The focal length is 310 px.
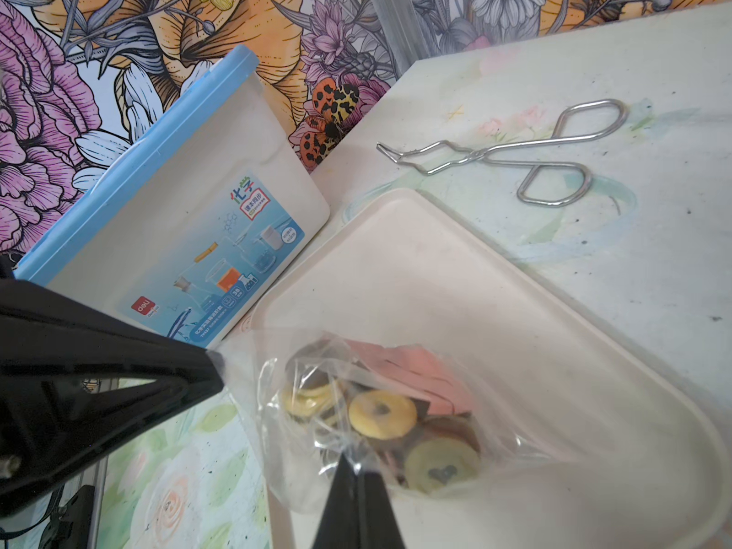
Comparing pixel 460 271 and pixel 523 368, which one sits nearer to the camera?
pixel 523 368

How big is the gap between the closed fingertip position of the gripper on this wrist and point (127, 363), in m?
0.098

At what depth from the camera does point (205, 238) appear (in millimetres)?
306

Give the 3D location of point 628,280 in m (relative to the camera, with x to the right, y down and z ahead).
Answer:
(0.149, 0.004, 0.178)

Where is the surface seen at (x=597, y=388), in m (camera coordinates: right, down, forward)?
(0.115, 0.053, 0.154)

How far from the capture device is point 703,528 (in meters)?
0.115

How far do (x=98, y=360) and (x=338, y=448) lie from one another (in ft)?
0.312

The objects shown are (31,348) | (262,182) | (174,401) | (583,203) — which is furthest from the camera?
(262,182)

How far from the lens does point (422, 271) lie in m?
0.260

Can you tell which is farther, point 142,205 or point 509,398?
point 142,205

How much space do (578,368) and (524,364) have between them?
0.085 ft

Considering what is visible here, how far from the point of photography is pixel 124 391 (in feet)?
0.434

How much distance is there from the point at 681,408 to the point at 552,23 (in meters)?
0.426

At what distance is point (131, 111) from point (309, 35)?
0.285m

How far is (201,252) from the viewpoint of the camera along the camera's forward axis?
0.308m

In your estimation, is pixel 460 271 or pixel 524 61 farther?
pixel 524 61

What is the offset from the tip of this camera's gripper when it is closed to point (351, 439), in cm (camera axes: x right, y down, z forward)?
(-0.3, -0.3, 0.7)

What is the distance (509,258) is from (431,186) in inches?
5.03

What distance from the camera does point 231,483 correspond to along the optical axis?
0.777 feet

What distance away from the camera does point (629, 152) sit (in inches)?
8.95

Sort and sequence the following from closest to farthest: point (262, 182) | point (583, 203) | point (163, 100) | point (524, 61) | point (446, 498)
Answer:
point (446, 498)
point (583, 203)
point (262, 182)
point (524, 61)
point (163, 100)

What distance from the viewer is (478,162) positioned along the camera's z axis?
306 millimetres

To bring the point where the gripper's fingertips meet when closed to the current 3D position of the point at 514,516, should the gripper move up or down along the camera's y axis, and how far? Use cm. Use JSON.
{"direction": "down", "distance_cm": 5.2}

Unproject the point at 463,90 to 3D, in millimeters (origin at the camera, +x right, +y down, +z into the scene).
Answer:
(124, -219, 406)

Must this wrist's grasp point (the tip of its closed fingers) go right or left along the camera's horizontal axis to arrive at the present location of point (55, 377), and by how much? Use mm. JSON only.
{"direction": "left", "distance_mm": 109}

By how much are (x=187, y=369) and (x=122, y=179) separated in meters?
0.200

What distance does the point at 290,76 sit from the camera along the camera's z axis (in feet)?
1.664
